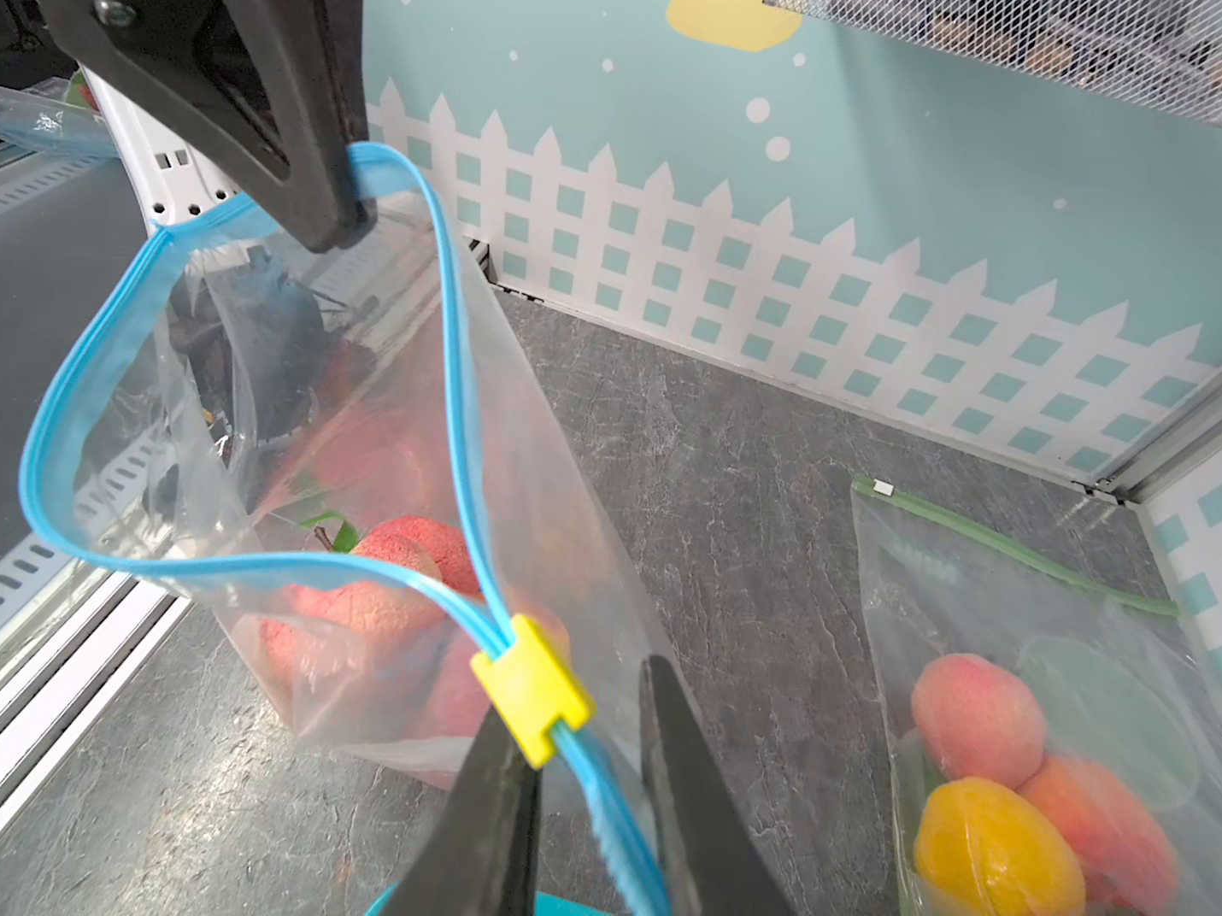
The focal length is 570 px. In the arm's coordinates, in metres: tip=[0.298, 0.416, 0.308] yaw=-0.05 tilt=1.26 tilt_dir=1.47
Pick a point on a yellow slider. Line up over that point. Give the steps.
Yellow slider: pixel (532, 690)
Spot straight below the gripper: (589, 714)
Offset right in the image: about -0.011 m
Offset up in the image: about -0.005 m (as if seen from straight overhead; perspective puts the point's pixel above the landing spot)
Image right, in the arm's axes = (cos(yaw), sin(yaw)) = (cos(-0.05), sin(-0.05)) = (0.999, -0.050)
Image up, in the arm's axes = (-sin(yaw), cos(yaw)) = (0.050, 0.999)
Move = offset right * image right + offset up * image up = -0.011 * (0.999, -0.050) + (-0.005) * (0.050, 0.999) = (-0.011, -0.004) m
Goal = tip + move = (0.298, 0.416) + (-0.011, -0.004) = (0.287, 0.412) m
Distance to move = sqrt((-0.011)^2 + (-0.004)^2) = 0.012 m
Lined up before the move (within 0.02 m)? 0.012 < 0.02, so yes
